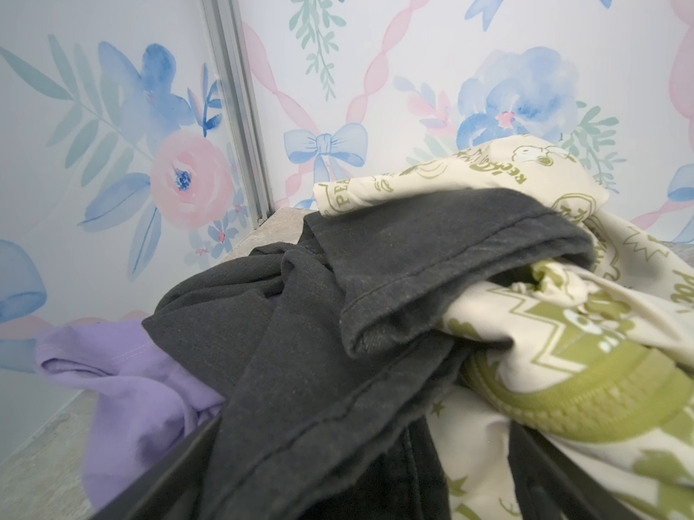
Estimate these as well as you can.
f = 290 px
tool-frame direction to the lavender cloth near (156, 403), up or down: Down.
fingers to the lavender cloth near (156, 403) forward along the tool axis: 4.8 cm.
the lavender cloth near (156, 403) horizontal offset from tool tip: Left 11.0 cm.
